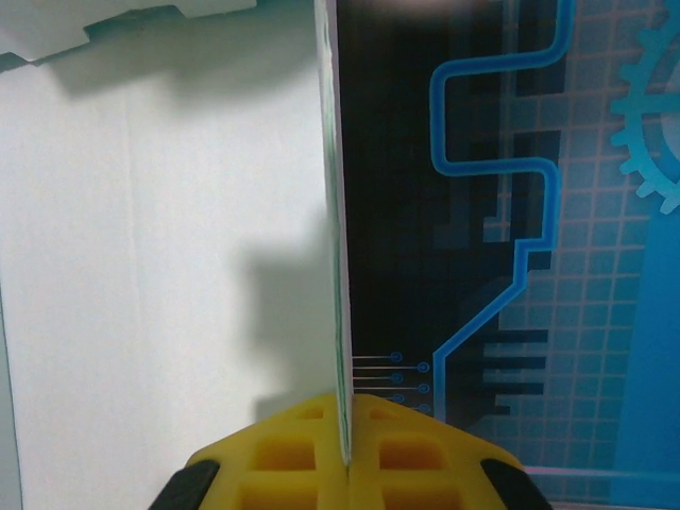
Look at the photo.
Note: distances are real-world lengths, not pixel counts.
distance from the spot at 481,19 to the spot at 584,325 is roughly 40.8 cm
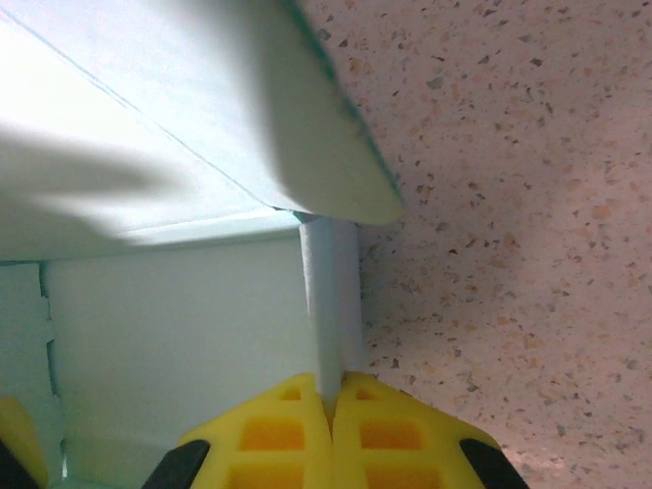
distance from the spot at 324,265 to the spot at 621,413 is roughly 9.7 cm
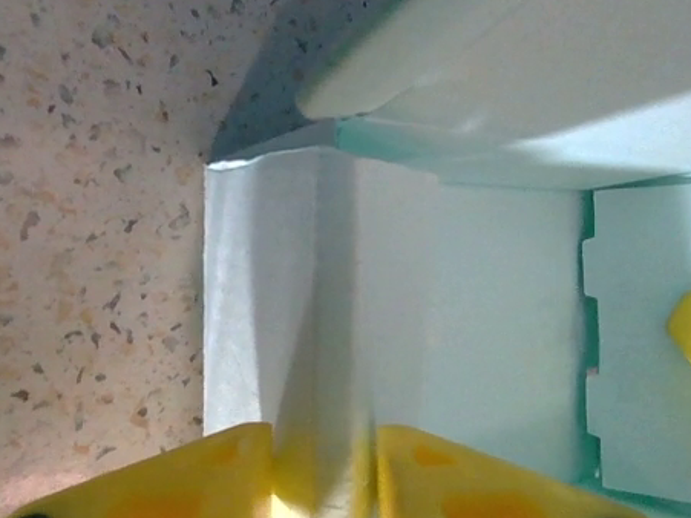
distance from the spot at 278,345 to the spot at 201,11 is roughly 6.4 cm
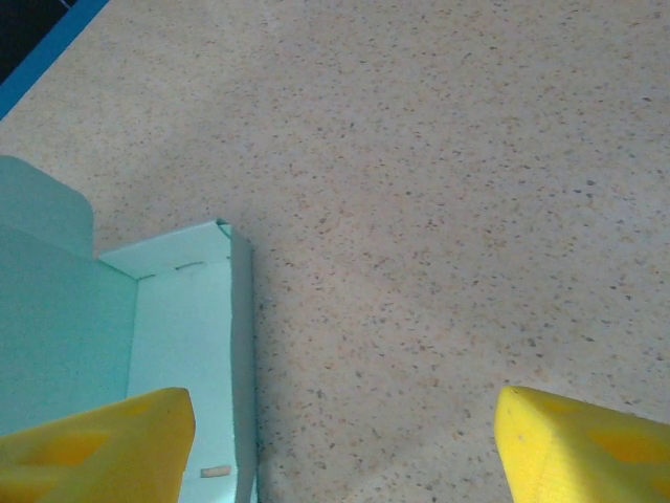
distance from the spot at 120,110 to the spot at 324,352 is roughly 34.6 cm
